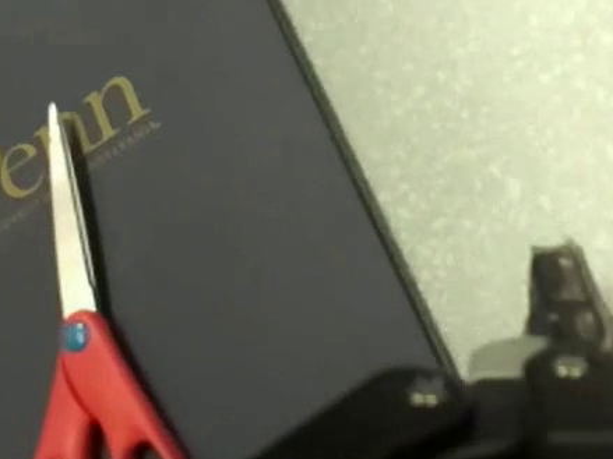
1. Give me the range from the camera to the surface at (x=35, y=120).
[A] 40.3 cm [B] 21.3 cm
A
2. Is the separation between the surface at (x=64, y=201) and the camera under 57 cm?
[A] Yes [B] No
A
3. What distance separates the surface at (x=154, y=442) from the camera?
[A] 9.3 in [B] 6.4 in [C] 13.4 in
C
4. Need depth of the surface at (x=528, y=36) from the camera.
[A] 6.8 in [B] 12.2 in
B
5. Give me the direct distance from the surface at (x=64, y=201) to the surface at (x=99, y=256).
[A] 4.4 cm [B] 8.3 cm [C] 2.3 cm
C
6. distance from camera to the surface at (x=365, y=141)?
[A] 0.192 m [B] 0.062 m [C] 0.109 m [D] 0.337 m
D
